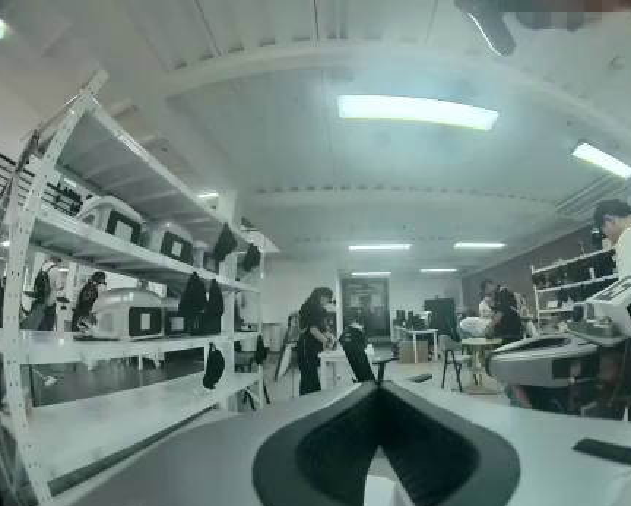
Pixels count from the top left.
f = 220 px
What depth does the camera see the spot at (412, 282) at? 511.7 centimeters.
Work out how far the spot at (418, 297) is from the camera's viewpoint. It's about 501.6 centimeters away.
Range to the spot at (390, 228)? It's 428.3 centimeters away.
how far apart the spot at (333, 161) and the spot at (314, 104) They're about 83.0 centimeters apart.
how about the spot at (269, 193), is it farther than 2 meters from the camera Yep.
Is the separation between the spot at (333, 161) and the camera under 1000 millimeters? Nope.
